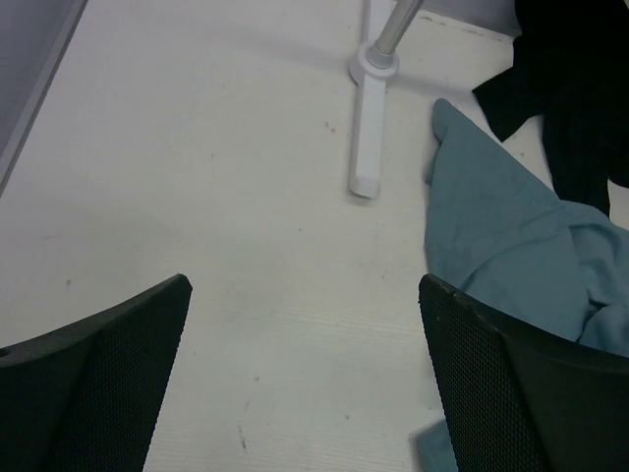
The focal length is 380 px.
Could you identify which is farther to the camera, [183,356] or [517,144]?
[517,144]

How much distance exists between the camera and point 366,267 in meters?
0.41

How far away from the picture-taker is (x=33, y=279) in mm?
342

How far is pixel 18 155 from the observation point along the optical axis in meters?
0.37

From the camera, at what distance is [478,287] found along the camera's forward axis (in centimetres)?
39.5

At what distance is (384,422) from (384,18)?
19.34 inches

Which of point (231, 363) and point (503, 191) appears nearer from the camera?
point (231, 363)

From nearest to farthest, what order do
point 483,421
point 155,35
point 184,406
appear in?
1. point 483,421
2. point 184,406
3. point 155,35

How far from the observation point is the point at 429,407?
15.02 inches

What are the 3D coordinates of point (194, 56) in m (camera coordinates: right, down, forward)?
(-0.149, -0.215, 0.448)

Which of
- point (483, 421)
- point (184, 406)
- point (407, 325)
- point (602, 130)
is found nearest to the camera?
point (483, 421)

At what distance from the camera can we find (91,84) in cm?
41.1

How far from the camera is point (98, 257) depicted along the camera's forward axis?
359 millimetres

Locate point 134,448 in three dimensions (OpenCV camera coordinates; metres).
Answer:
(-0.053, 0.059, 0.107)

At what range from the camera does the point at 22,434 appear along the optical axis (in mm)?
69

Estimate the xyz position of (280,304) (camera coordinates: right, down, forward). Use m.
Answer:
(-0.040, 0.065, 0.382)

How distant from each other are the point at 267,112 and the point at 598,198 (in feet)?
1.43

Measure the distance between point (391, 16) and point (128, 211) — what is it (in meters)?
0.35

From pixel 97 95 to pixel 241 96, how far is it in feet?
0.50

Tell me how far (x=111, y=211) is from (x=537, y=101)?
0.55 m

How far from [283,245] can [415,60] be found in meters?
0.33

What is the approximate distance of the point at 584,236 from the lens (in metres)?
0.46

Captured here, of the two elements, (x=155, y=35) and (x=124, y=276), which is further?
(x=155, y=35)
